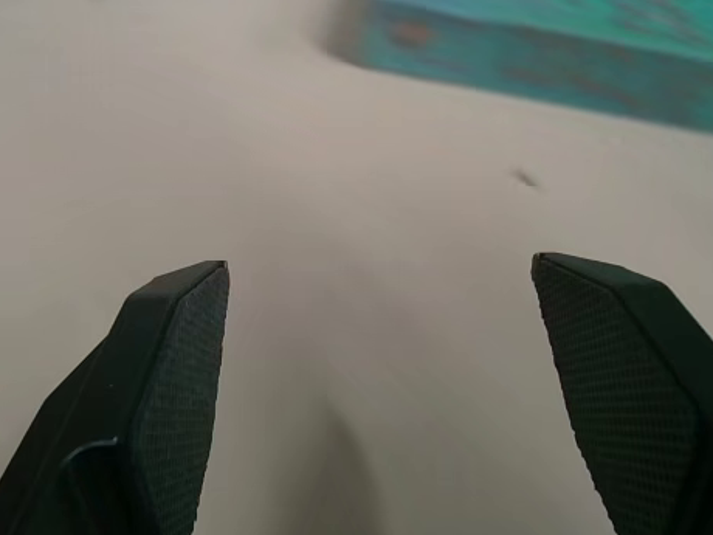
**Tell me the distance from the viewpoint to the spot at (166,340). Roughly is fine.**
71 mm

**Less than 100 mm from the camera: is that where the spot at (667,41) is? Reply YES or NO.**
NO

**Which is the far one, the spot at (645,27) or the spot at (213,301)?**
The spot at (645,27)

